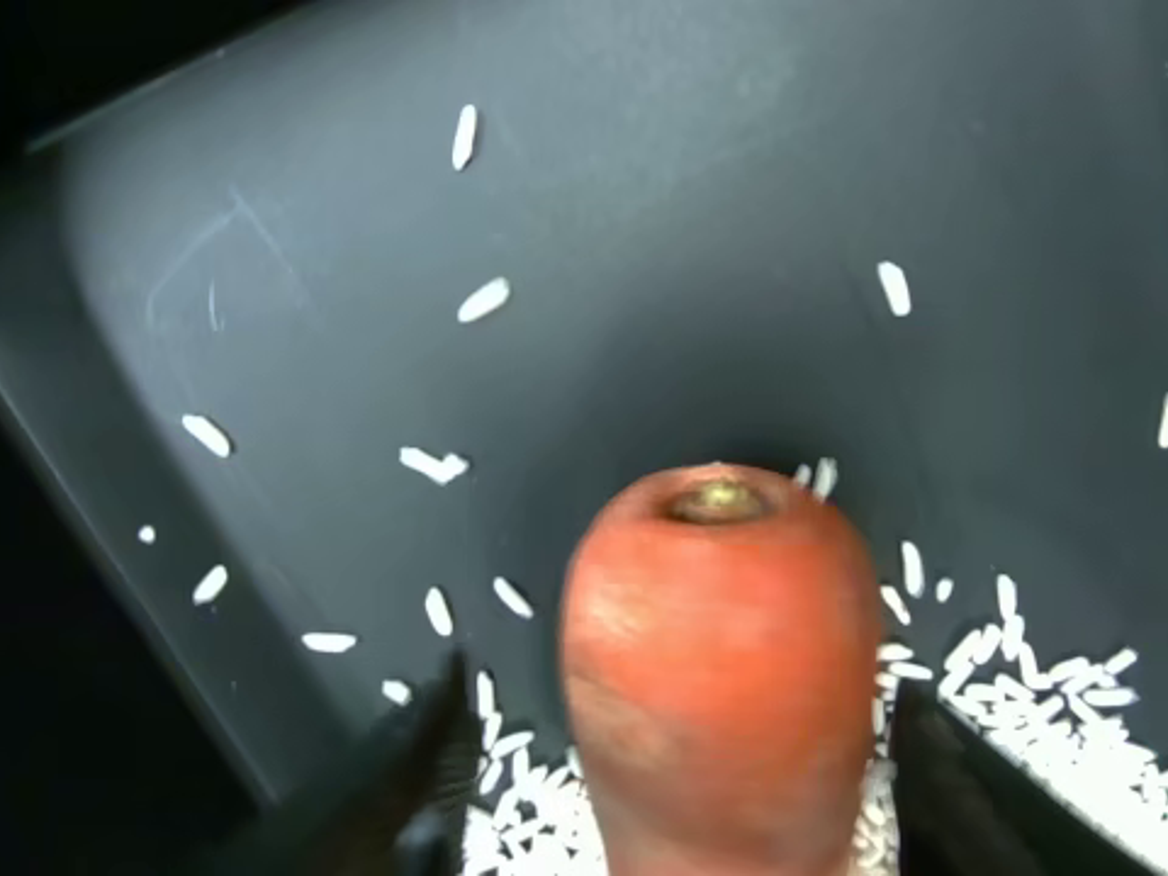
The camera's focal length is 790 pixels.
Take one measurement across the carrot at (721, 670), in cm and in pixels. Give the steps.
Real size: about 3.5 cm
Endpoints: (563, 670), (874, 670)
Apparent size = 874 - 563 = 311 px
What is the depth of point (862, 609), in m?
0.088
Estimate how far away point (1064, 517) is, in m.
0.113
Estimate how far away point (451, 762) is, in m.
0.086
